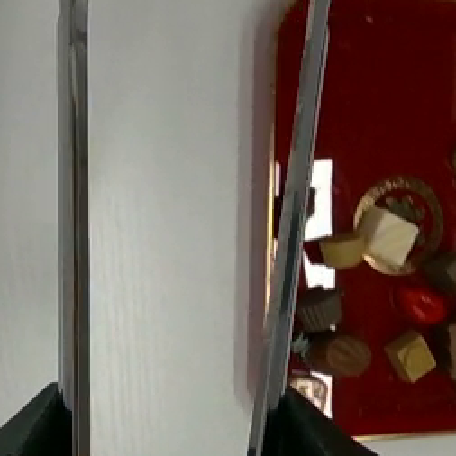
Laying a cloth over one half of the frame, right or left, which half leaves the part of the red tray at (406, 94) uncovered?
left

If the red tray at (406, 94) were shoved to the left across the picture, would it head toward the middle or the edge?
the middle

